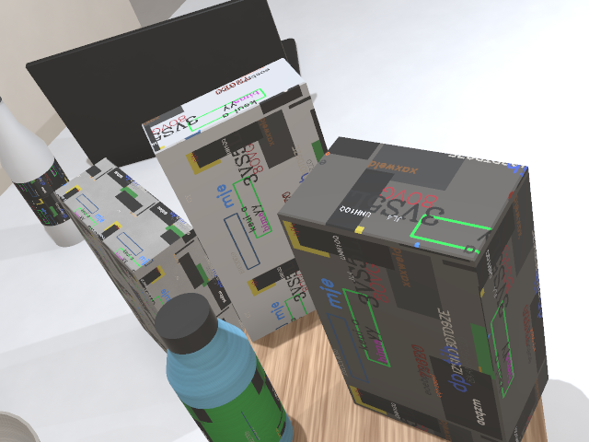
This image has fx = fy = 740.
camera depth of the bottle at [219, 375]: 38.2 centimetres
depth order the surface at [477, 193] vs the box at [245, 185] - farther: the box at [245, 185]
the laptop at [155, 74] depth: 97.9 centimetres
